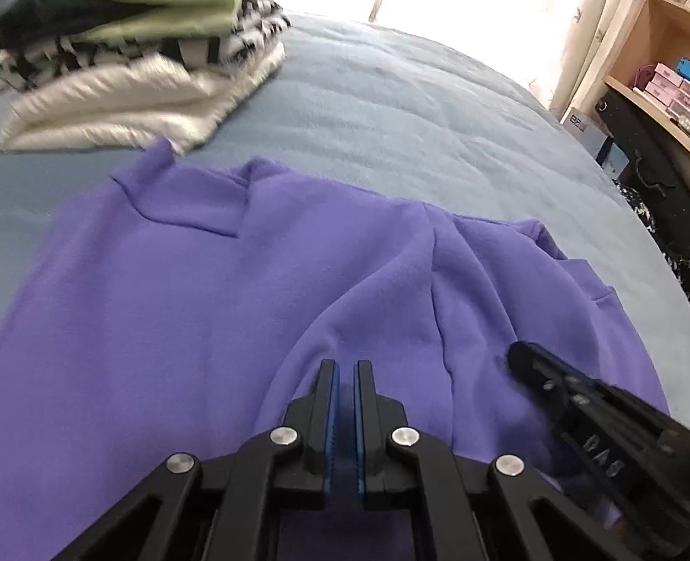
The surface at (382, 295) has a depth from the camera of 0.177 m.
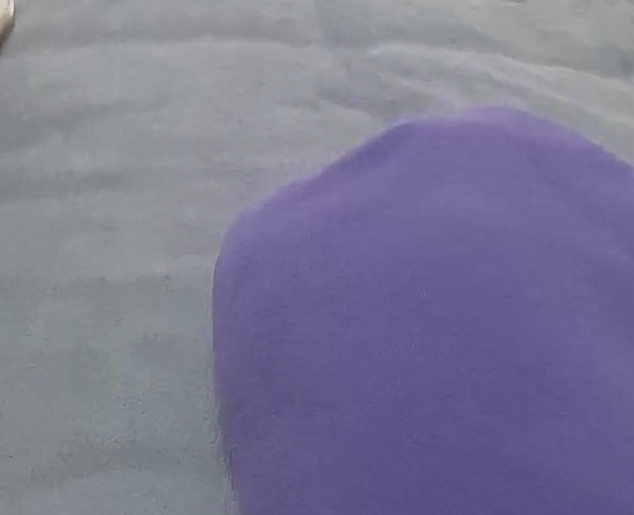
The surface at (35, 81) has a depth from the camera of 0.402 m.
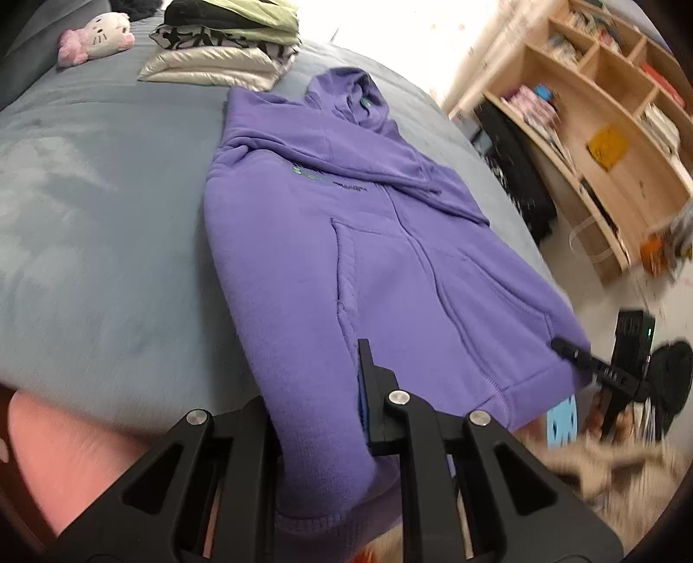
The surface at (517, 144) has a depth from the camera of 1.245 m.
